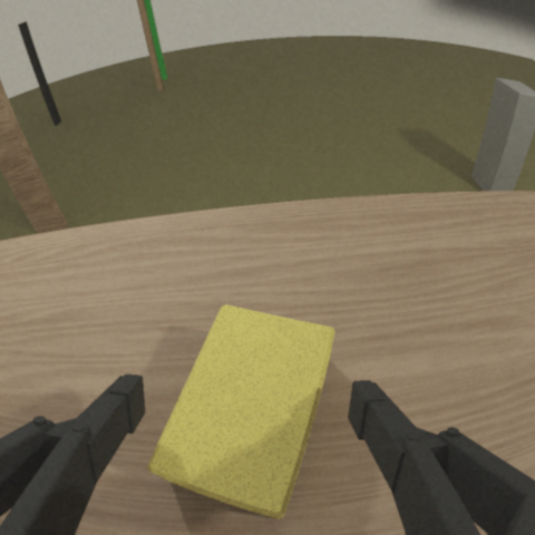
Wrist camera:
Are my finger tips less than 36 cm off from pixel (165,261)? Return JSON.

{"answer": true}

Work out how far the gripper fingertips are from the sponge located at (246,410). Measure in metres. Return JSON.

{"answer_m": 0.010}

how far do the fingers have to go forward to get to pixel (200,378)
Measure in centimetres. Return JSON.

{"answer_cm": 2.1}

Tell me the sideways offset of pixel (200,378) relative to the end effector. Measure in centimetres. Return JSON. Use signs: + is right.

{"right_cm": -2.4}

